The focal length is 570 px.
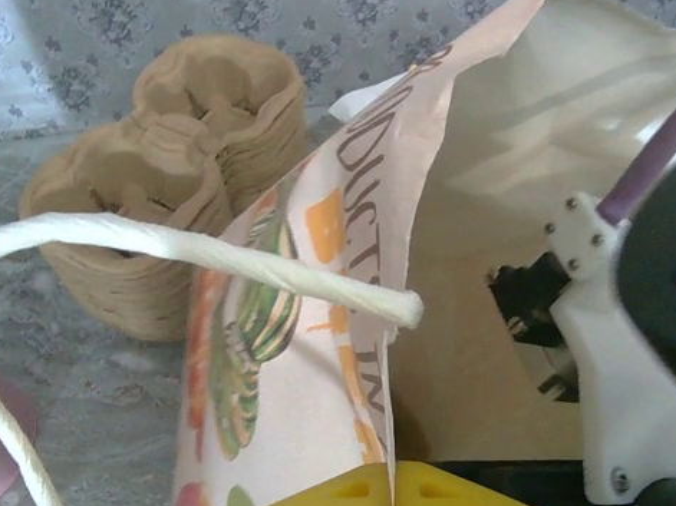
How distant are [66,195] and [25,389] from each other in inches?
5.79

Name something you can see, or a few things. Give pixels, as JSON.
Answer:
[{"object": "printed paper bag", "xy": [277, 370]}]

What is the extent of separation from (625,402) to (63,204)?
14.30 inches

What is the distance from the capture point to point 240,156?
0.387 meters

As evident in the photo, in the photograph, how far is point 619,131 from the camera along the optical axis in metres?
0.159

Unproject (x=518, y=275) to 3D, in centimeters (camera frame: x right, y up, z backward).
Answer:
(5.4, -0.7, -16.3)

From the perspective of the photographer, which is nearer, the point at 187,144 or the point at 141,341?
the point at 187,144

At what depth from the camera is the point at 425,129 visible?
0.315 ft

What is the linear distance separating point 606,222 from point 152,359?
14.50 inches

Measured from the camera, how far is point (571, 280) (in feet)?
0.483

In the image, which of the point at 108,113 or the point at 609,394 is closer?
the point at 609,394

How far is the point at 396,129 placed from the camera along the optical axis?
3.91 inches

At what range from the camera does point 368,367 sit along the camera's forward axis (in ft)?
0.302

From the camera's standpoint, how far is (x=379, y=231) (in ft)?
0.306

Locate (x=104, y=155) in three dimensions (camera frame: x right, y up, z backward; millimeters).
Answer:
(-156, 65, -393)

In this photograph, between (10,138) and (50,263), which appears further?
(10,138)

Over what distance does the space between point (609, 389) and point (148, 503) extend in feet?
1.087

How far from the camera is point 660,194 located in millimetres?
74
